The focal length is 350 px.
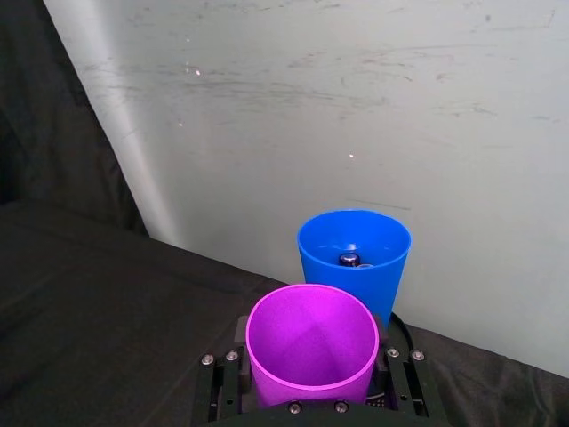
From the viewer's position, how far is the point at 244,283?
42.5 centimetres

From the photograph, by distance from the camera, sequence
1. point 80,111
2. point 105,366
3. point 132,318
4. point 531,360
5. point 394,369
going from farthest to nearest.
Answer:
point 80,111 > point 531,360 > point 132,318 > point 105,366 > point 394,369

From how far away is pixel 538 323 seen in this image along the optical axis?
1.990 feet

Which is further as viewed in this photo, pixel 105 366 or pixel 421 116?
pixel 421 116

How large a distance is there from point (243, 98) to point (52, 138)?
0.429m

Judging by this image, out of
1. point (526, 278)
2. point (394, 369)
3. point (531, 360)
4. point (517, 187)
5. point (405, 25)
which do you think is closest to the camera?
point (394, 369)

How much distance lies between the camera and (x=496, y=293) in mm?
615

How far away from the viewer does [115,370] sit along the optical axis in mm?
344

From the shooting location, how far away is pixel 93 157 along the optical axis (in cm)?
80.2

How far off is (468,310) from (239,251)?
1.794ft

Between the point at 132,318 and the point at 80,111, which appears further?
the point at 80,111

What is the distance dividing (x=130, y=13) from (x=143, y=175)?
0.390m

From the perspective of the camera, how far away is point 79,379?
0.339m

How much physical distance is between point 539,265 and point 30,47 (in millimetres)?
989

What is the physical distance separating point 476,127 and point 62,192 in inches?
32.58

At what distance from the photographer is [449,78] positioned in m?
0.477

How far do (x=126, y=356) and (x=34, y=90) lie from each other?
2.046 feet

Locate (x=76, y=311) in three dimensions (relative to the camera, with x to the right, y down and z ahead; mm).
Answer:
(-247, 117, 416)

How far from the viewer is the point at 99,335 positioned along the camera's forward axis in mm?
382

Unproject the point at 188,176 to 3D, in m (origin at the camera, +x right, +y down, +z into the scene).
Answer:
(-0.235, -0.093, 0.865)

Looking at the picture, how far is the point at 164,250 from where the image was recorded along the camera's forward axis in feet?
1.638

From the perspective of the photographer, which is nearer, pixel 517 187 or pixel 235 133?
pixel 517 187

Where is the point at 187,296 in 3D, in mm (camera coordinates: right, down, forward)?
(-115, 99, 419)
